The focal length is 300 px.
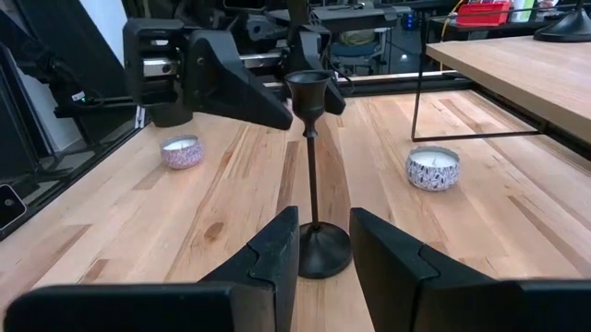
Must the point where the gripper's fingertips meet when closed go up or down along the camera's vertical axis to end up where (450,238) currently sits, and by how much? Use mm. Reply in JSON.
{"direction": "down", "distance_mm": 52}

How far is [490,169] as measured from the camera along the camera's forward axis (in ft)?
1.289

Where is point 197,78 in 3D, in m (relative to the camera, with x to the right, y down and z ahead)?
(-0.070, -0.059, 0.200)

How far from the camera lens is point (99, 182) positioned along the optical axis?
1.467ft

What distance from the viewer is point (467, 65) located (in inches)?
11.71

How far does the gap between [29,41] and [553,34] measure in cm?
95.6

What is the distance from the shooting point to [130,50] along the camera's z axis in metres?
0.177

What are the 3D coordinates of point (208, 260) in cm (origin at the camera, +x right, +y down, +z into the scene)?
(-9.2, 9.2, 29.3)

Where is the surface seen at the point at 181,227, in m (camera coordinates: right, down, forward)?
(-0.138, 0.069, 0.342)

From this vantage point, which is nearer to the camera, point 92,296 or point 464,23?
point 92,296

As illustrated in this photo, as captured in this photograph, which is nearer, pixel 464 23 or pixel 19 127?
pixel 464 23

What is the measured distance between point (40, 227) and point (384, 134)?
502mm

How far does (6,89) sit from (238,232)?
3.150m

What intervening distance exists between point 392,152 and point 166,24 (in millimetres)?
358

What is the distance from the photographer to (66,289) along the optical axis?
3.4 cm

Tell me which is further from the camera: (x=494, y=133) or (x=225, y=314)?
(x=494, y=133)

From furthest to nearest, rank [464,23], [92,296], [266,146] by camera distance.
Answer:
[464,23] > [266,146] > [92,296]

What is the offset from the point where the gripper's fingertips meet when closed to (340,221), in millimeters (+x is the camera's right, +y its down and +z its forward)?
(32, 42, 219)

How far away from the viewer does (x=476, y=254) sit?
0.897 ft

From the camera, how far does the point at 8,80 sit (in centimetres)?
241.8

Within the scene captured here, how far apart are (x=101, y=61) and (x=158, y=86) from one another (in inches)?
139.32

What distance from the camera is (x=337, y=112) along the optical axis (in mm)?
238

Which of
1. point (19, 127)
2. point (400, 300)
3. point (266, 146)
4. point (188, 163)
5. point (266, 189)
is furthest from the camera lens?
point (19, 127)

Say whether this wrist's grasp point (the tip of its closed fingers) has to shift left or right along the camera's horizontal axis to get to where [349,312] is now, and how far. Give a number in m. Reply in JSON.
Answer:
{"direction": "right", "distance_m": 0.027}

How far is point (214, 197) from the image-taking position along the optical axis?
0.387 metres

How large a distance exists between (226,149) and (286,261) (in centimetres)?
45.9

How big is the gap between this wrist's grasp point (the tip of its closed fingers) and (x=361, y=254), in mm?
21
